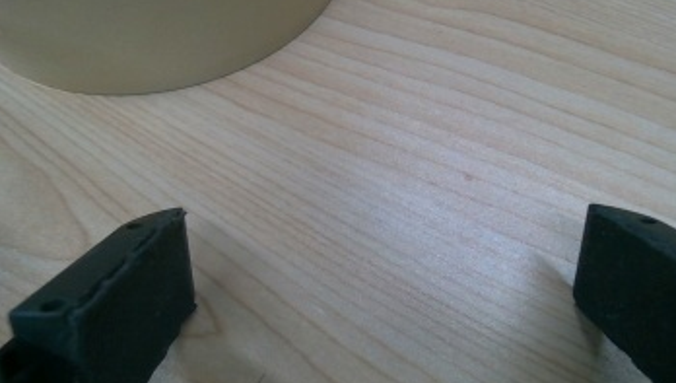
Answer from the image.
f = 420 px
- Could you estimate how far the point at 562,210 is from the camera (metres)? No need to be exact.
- The point at 562,210 sits about 0.11 metres away.
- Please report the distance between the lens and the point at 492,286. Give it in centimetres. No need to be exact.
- The depth is 10 centimetres.
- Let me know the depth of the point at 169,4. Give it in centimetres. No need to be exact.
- Around 10 centimetres.
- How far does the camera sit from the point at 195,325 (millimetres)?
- 95 millimetres or so.
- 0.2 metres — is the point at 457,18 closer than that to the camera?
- yes
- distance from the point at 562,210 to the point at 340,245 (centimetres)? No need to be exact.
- Somewhere around 6 centimetres.
